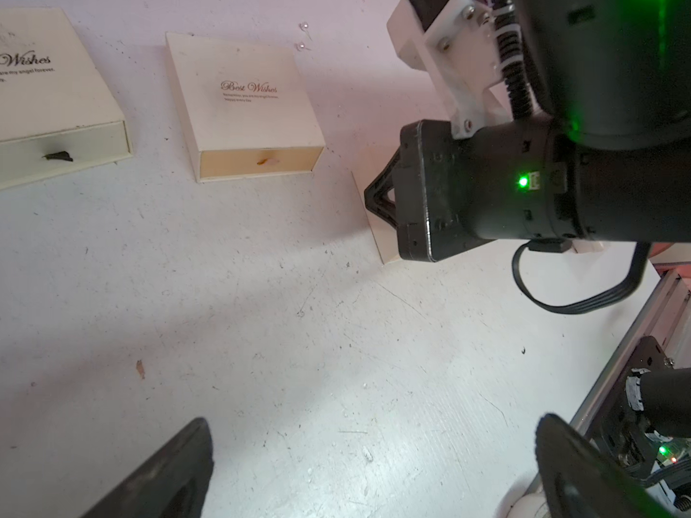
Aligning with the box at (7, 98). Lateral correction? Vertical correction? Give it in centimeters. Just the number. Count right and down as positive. [-18, -8]
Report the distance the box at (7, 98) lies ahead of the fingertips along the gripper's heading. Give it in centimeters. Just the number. 12
